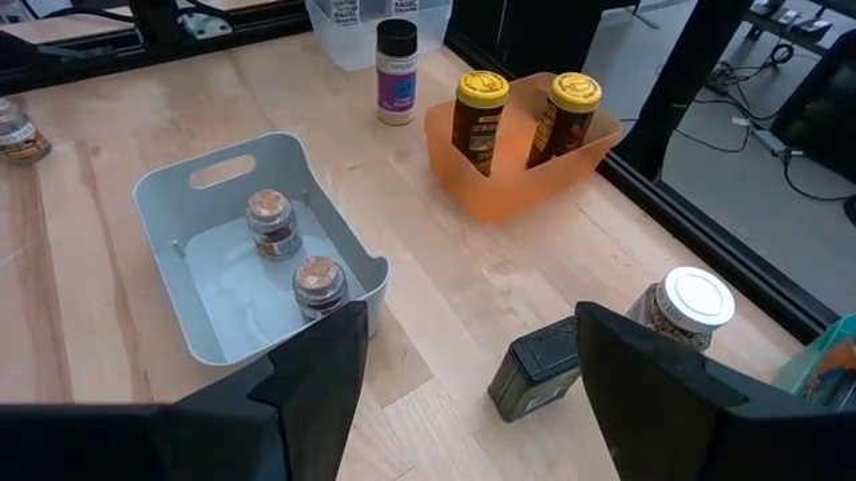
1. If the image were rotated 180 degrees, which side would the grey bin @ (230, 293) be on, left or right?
Right.
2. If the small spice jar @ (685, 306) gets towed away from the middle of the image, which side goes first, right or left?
Right.
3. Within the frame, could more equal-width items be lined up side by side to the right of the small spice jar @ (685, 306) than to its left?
No.
